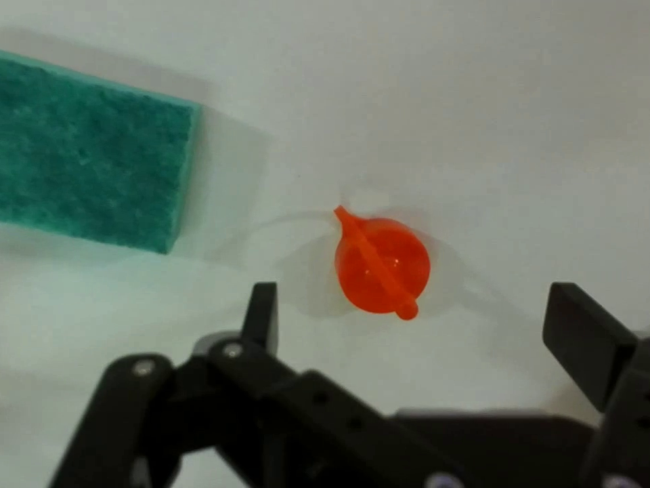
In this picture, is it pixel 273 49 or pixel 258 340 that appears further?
pixel 273 49

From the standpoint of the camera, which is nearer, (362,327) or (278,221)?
(278,221)

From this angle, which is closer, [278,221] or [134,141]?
[134,141]

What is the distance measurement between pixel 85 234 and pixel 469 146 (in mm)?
166

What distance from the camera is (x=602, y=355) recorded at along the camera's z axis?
130mm

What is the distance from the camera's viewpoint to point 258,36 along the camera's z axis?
198 millimetres

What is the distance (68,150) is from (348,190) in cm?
11.3

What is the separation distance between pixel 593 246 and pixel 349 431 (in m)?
0.21

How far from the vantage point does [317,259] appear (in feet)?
0.76

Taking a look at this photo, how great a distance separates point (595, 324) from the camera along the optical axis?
13.2 cm

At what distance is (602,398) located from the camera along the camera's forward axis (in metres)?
0.13

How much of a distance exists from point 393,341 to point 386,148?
9.7 centimetres

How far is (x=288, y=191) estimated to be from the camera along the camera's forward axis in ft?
0.72

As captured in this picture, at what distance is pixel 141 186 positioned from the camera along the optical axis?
0.19m

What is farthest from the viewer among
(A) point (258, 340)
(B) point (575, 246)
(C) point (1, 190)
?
(B) point (575, 246)

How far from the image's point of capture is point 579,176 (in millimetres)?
234

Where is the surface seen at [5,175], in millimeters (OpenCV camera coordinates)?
(-119, -25, 182)

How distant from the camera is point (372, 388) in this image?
0.26 metres

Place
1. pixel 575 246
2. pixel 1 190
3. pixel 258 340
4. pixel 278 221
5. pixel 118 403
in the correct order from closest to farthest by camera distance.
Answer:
pixel 118 403, pixel 258 340, pixel 1 190, pixel 278 221, pixel 575 246

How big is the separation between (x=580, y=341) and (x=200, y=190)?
15.5cm

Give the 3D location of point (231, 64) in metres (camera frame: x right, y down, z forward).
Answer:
(-0.038, -0.073, 0.200)

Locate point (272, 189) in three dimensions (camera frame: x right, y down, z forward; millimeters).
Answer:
(-23, -24, 219)

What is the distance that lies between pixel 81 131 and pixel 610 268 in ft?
0.82
